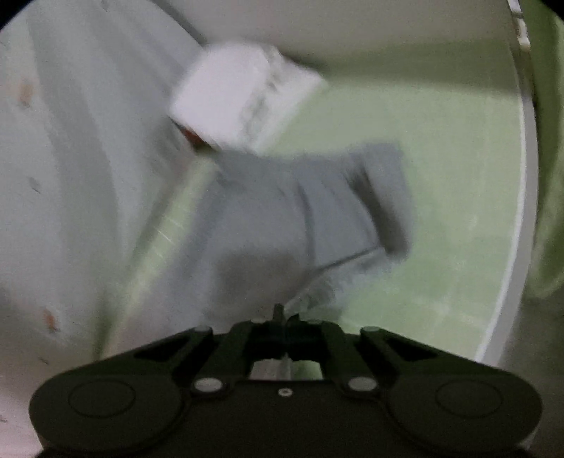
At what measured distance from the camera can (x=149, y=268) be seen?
0.512m

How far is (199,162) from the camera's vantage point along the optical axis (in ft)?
1.977

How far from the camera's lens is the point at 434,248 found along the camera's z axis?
0.605 feet

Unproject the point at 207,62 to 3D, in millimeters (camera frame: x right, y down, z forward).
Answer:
(-185, -418, 476)

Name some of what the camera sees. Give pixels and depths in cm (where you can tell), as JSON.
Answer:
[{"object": "green checked mat", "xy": [441, 176], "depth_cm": 20.5}, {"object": "folded white towel", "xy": [240, 95], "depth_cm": 39.0}, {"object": "grey trousers", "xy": [300, 218]}]

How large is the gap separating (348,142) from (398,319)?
0.721ft

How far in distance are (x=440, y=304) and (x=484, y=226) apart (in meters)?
0.073

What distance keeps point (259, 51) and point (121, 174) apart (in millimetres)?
398

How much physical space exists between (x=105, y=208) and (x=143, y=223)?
0.112 m

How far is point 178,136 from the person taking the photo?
0.598 m

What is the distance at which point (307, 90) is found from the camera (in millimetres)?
418

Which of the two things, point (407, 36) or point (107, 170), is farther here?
point (107, 170)

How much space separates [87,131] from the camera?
1.299 feet

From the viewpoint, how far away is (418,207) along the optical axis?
8.19 inches

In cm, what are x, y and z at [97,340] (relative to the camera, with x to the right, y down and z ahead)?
(-49.2, 25.3, 50.6)

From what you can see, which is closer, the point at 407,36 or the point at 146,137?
the point at 407,36

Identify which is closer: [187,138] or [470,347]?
[470,347]

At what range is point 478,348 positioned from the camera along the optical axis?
0.132 m
